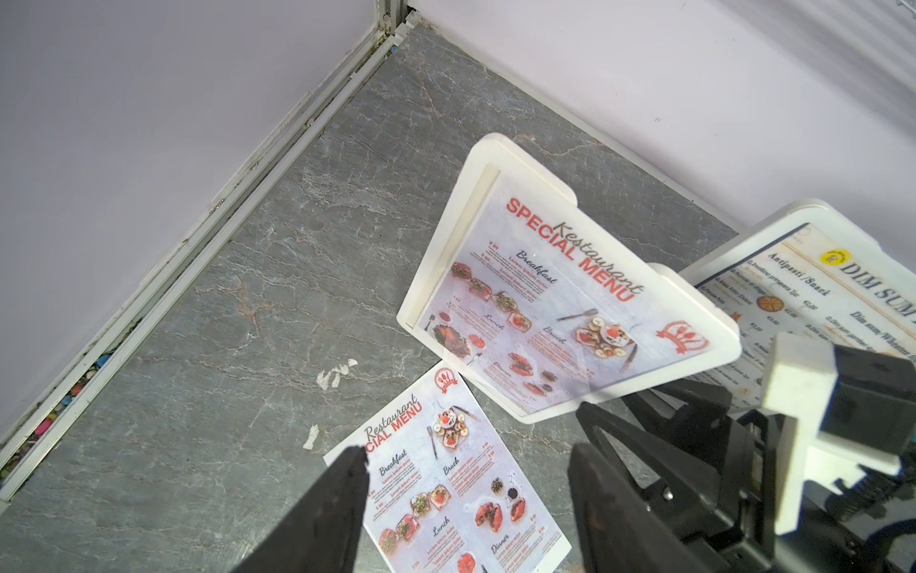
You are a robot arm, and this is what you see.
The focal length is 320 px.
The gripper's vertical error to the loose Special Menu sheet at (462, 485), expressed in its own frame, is 8.3 in down.
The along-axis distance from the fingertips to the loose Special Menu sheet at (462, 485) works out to 5.1 in.
